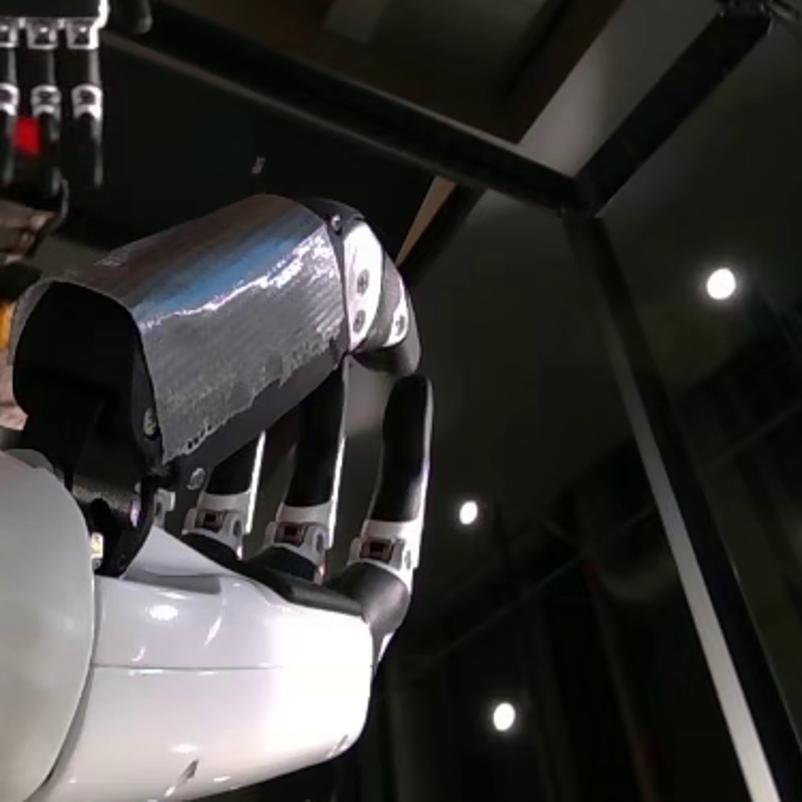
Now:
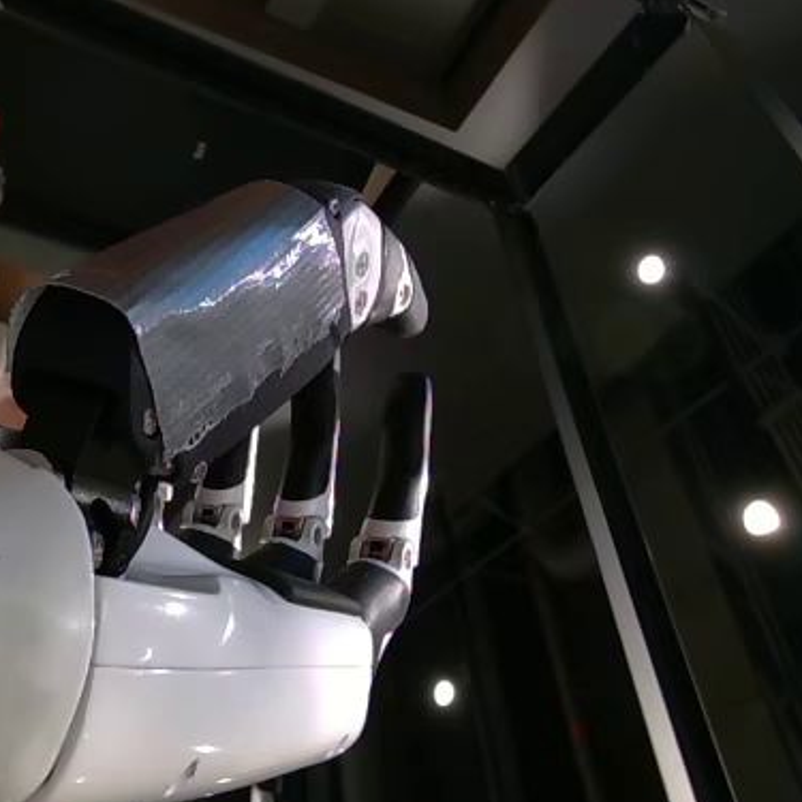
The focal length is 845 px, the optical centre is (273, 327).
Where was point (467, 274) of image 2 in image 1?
[528, 289]
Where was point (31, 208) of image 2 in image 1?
[93, 222]
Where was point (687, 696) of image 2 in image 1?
[778, 720]
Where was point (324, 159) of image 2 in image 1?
[382, 171]
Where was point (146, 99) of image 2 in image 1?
[206, 114]
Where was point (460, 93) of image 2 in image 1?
[523, 104]
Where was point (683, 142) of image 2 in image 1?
[754, 153]
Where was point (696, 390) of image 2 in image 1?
[768, 409]
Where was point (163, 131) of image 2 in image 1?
[222, 146]
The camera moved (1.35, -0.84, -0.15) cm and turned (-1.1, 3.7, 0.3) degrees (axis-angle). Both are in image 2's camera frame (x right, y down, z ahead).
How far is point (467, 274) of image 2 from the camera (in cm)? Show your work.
In image 1: (528, 289)
Lens distortion: small
With the camera's turn undone = (528, 289) rotated by (1.1, -3.7, -0.3) degrees = (470, 272)
Disparity in x = 470 - 467 = 3 px, too small to triangulate
Depth by eye ≈ 377.5 cm
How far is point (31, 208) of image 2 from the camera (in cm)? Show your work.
In image 1: (93, 222)
Lens distortion: small
With the camera's turn undone = (93, 222) rotated by (1.1, -3.7, -0.3) degrees = (34, 205)
Disparity in x = 34 - 31 = 3 px, too small to triangulate
Depth by eye ≈ 363.1 cm
